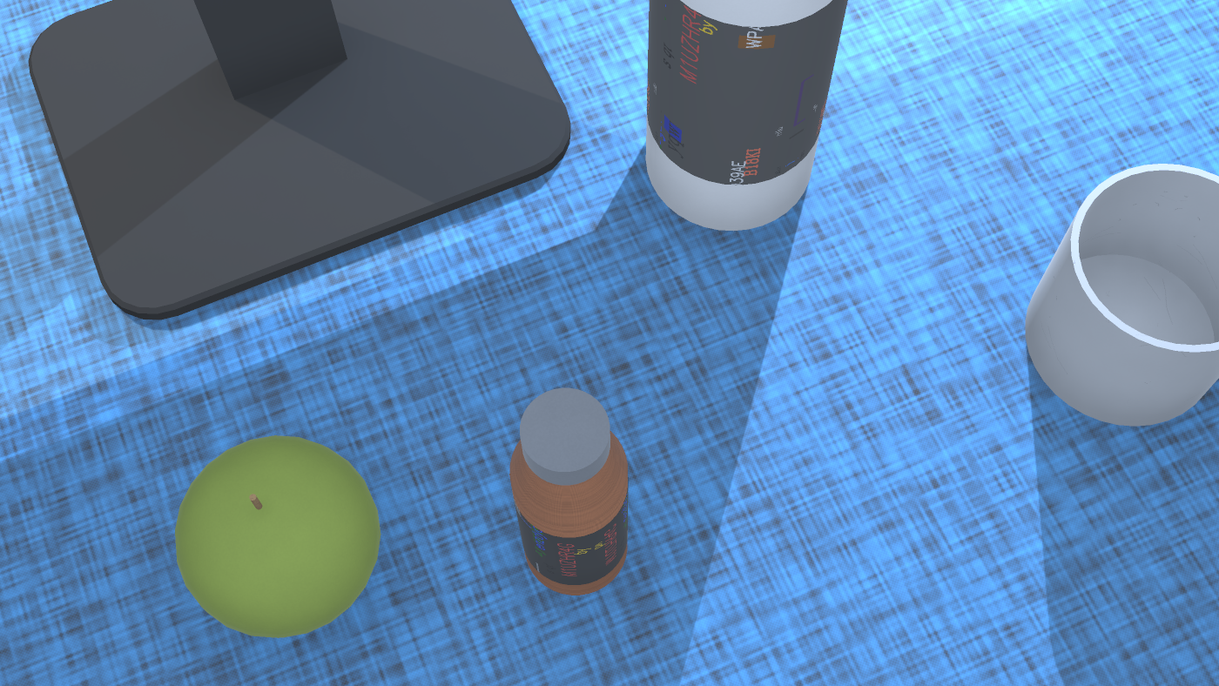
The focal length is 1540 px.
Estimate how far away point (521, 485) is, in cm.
53.4
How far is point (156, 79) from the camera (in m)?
0.71
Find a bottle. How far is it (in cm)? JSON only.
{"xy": [570, 493], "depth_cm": 52.2}
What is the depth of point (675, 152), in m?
0.65
